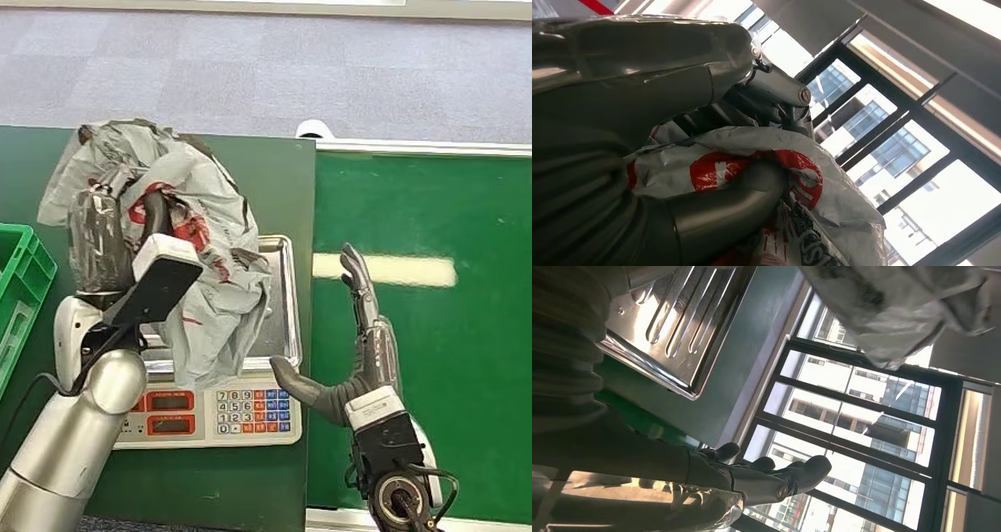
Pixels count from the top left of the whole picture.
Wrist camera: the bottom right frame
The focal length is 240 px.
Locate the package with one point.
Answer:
(908,305)

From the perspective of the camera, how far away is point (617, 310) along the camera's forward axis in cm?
23.2

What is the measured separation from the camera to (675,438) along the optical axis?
18.92 inches

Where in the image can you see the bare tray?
(670, 327)

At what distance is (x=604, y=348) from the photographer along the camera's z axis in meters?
0.230
